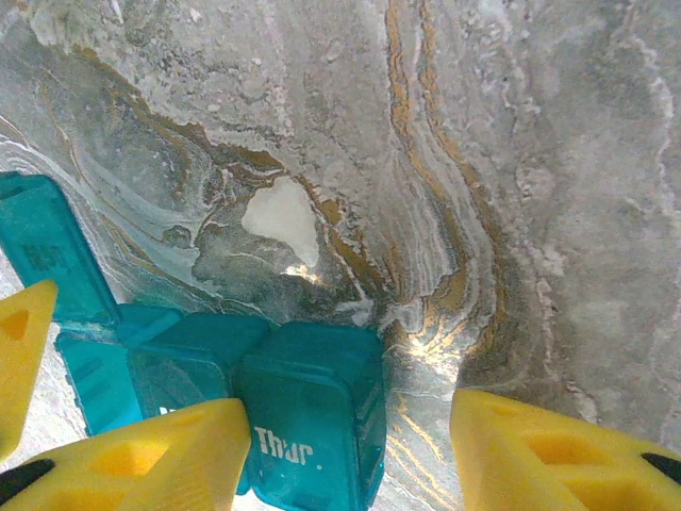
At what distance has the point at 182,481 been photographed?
0.062 m

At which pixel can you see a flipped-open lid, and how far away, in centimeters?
(43, 250), 10.0 centimeters

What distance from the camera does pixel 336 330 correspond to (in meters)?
0.099

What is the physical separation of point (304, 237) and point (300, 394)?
3.5cm

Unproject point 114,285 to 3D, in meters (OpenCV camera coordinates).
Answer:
(-0.070, 0.009, 0.128)

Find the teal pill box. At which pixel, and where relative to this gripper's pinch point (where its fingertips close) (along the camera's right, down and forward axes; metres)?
(310,421), offset (-0.008, -0.001, -0.007)

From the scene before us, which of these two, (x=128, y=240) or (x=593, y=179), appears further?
(x=128, y=240)

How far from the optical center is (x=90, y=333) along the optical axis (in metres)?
0.107

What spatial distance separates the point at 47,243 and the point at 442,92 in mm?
97

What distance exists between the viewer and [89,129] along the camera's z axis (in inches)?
4.35

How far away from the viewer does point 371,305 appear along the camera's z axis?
0.316 ft

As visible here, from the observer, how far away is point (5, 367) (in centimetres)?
8.1

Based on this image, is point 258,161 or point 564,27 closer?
point 564,27

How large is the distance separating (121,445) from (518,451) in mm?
65

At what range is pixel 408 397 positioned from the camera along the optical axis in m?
0.101

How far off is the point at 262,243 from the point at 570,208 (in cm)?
6.7

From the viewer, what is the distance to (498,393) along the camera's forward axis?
0.092 m

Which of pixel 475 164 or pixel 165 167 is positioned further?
pixel 165 167

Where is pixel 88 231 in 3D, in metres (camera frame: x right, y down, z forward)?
(-0.076, -0.007, 0.124)
